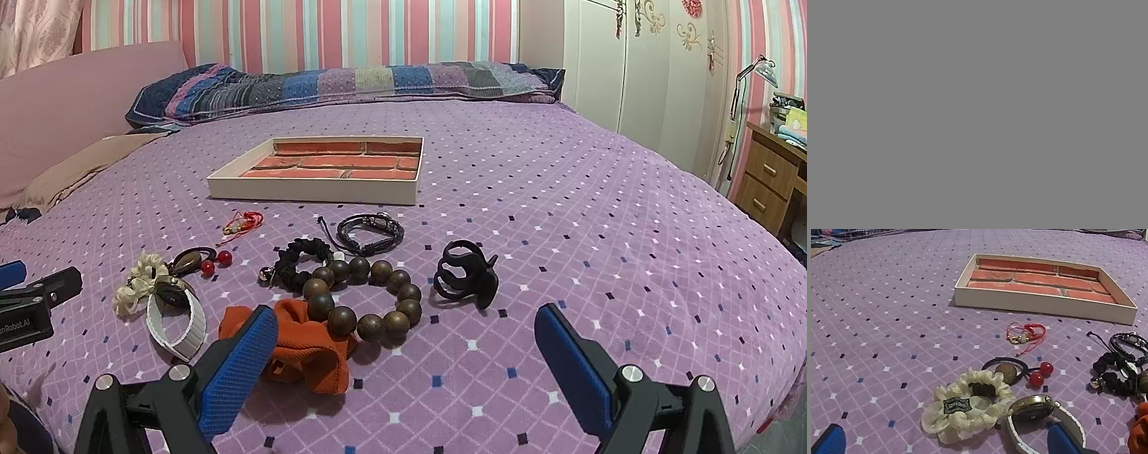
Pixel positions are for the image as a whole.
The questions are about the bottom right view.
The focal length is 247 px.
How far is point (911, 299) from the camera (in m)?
0.472
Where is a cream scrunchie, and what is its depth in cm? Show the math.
Location: (968, 409)
Endpoints: (924, 429), (1006, 384)
Size in the image = sqrt((1006 - 924)**2 + (429 - 384)**2) = 94 px
Actual size ~ 8.9 cm
Distance = focal length * actual size / size in the image = 247 * 8.9 / 94 = 23.4 cm
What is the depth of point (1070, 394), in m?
0.240
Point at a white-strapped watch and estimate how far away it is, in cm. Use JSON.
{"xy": [1041, 429], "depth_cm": 21.4}
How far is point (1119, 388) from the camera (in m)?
0.225
